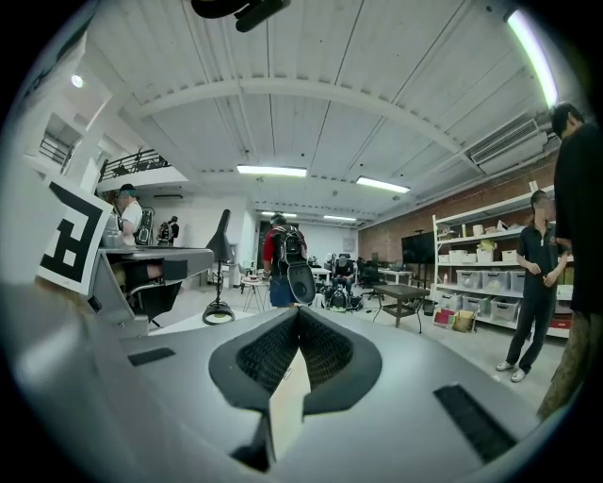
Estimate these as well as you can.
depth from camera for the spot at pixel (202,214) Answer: Around 3.66 m.
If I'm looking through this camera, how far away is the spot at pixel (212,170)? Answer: It's roughly 2.73 m from the lens.
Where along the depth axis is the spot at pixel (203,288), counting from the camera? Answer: About 3.09 m.
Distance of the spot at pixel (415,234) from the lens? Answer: Around 3.21 m.
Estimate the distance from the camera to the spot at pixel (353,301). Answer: 2.83 m or so.
